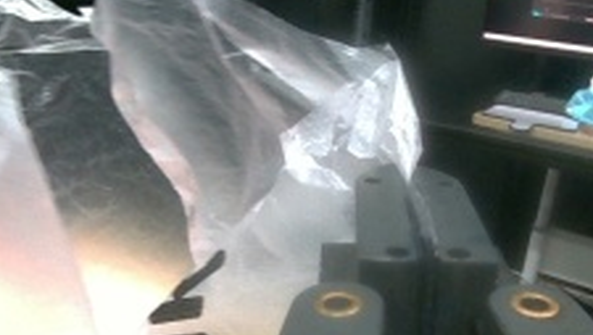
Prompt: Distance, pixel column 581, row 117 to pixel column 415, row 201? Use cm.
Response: 123.4 centimetres

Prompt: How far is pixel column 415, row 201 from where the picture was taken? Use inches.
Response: 4.0 inches

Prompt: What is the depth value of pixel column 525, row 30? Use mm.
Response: 1436 millimetres

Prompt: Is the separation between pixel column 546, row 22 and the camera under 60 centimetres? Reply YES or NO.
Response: NO

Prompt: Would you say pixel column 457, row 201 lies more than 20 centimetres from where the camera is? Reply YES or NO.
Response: NO

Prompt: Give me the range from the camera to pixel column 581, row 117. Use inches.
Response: 46.4 inches

